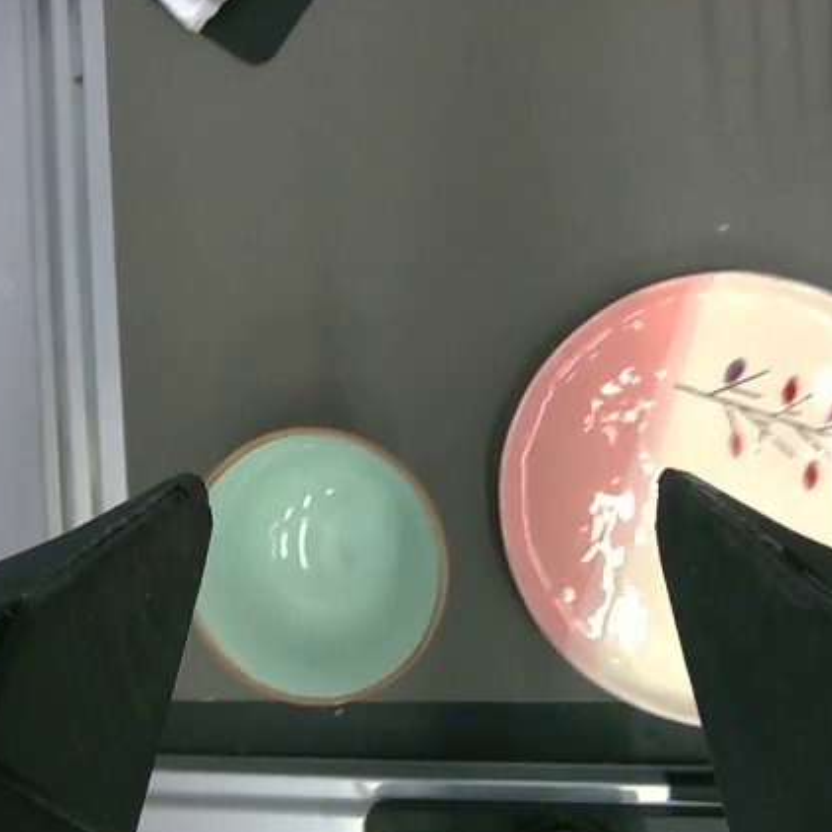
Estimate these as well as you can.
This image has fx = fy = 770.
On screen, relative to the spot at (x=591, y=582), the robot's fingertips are higher.
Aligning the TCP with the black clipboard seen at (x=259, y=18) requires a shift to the left.
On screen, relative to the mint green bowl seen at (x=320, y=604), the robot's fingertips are higher.
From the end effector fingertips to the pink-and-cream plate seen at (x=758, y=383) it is 25.9 cm.
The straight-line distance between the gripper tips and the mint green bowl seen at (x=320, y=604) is 24.1 cm.
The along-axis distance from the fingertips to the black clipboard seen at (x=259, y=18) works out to 32.9 cm.
